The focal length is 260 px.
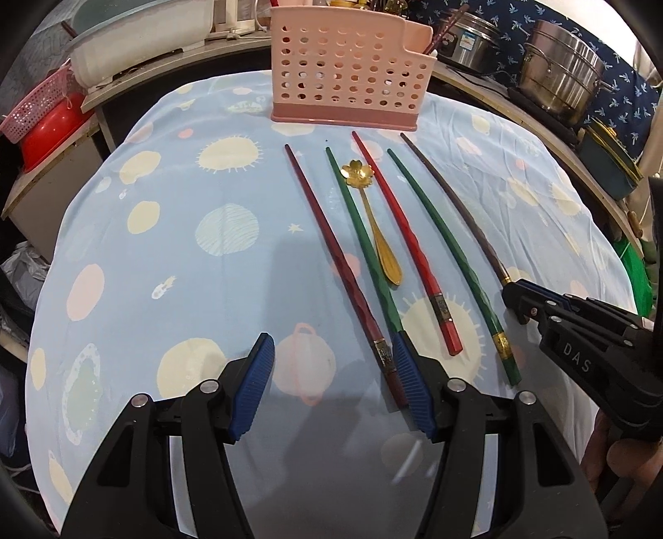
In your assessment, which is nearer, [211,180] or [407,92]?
[211,180]

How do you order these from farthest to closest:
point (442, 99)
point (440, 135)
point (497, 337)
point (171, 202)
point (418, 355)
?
point (442, 99)
point (440, 135)
point (171, 202)
point (497, 337)
point (418, 355)

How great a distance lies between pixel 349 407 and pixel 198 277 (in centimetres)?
11.9

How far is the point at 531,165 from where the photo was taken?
28.1cm

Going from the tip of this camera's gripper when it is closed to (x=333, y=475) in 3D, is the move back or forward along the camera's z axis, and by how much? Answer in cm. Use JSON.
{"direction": "back", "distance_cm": 3.3}

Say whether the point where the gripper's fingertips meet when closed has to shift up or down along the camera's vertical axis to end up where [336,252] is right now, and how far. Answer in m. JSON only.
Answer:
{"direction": "up", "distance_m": 0.046}

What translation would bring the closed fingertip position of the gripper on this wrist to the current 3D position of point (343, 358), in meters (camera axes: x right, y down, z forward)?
(0.006, 0.014, 0.002)

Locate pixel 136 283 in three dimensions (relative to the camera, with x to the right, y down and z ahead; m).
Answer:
(-0.135, 0.010, 0.138)

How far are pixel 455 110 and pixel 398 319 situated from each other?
0.359 metres

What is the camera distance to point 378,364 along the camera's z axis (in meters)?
0.132

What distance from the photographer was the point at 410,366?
92mm

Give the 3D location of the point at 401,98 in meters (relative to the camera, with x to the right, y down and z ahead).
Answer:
(0.083, -0.203, 0.246)

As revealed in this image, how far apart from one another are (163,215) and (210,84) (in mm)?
304

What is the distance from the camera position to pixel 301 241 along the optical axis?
171 mm

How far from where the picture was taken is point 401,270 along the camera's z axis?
166 millimetres

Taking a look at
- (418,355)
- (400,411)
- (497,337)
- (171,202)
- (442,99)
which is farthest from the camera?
(442,99)

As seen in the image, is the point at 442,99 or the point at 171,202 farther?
the point at 442,99

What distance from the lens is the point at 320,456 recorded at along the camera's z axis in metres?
0.103

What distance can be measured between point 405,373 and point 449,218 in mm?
152

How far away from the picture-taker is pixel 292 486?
9.1 centimetres

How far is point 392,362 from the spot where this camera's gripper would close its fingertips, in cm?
3.7

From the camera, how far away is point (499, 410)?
63mm

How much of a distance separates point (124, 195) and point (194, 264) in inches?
5.18

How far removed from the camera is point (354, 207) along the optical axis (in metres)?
0.190

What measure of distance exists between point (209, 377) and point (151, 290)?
0.072m

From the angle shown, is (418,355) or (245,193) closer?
(418,355)

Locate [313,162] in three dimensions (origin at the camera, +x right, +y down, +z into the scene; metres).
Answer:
(-0.017, -0.098, 0.219)
